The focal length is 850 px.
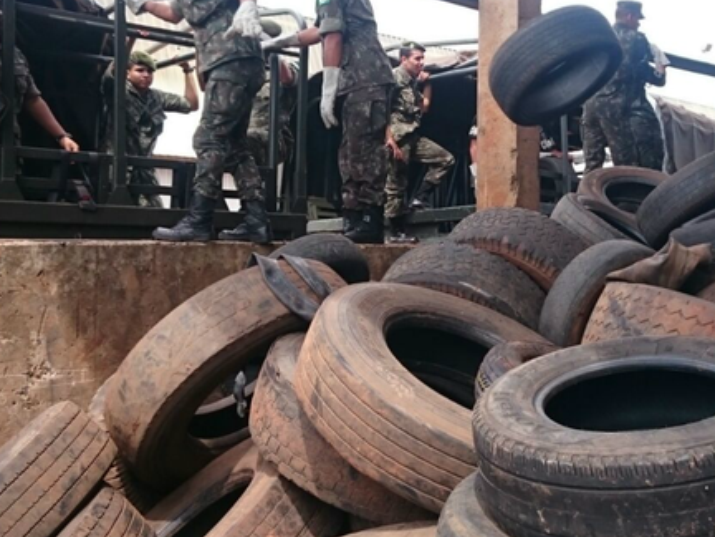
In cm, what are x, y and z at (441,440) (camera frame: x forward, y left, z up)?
(236, -23, -47)

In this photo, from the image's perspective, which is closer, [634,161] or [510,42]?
[510,42]

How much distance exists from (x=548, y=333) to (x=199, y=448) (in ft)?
4.67

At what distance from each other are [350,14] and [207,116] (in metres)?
1.39

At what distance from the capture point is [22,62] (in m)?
5.11

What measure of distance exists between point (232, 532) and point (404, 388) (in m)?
0.71

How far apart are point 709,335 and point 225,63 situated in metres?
3.30

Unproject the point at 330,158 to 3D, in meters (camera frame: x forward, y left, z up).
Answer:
(8.19, 0.26, 1.07)

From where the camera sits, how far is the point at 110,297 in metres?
4.02

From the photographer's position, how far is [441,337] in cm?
327

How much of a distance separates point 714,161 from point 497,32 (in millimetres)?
1762

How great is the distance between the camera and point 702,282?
307 centimetres

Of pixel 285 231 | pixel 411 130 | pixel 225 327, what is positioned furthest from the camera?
pixel 411 130

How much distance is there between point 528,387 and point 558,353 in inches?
8.0

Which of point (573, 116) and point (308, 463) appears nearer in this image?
point (308, 463)

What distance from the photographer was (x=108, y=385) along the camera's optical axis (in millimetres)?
3215

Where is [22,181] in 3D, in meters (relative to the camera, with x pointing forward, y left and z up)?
(4.68, 1.81, 0.47)

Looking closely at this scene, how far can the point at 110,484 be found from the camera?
313 cm

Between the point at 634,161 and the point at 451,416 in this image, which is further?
the point at 634,161

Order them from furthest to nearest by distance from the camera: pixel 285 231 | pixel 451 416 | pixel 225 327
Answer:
pixel 285 231 > pixel 225 327 > pixel 451 416

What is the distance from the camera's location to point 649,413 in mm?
2300

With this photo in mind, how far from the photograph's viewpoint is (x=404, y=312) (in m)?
3.04

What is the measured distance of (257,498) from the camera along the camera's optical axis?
2748 mm
